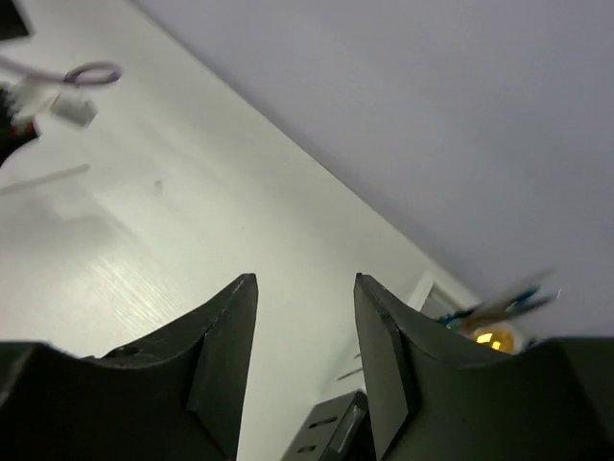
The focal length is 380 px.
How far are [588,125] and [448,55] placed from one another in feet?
0.625

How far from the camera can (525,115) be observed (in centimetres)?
48.7

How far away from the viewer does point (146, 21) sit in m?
0.764

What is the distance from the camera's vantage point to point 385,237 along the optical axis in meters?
0.661

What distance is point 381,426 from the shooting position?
9.8cm

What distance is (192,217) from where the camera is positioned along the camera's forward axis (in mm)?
561

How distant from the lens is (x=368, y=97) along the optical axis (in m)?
0.589

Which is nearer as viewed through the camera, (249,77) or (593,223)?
(593,223)

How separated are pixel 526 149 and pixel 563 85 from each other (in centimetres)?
9.0

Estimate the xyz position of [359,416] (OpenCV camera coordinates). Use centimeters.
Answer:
(5.3, 17.7, 35.6)

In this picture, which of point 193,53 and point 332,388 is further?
point 193,53

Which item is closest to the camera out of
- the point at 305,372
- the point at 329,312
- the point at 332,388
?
the point at 332,388

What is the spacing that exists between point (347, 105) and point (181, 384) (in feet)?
1.985

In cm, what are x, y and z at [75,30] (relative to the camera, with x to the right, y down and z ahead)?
(-42.1, -36.6, 68.9)

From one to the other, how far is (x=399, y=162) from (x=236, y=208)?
0.280 m

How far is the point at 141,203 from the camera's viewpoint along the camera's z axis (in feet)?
1.794

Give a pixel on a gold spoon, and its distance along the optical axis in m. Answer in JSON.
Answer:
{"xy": [494, 338], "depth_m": 0.402}

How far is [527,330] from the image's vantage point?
2.225 ft
